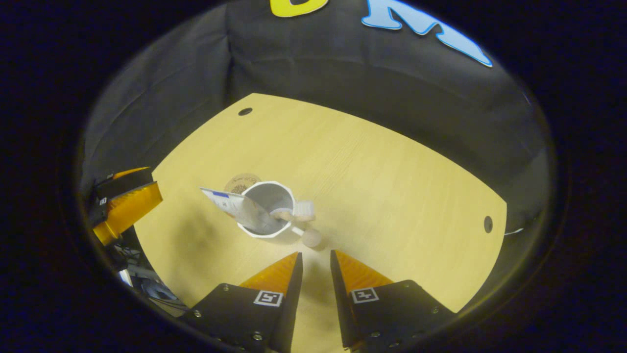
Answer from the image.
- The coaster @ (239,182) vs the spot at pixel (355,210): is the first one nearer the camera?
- No.
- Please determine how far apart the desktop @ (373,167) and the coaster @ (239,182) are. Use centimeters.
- approx 27.2cm
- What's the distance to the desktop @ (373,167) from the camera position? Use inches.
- It's 12.0in away.
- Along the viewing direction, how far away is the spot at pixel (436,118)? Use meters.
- It's about 0.299m away.
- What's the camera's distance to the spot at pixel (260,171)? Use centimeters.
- The depth is 31.6cm.
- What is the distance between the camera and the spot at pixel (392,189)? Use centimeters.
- I'd estimate 27.6cm.
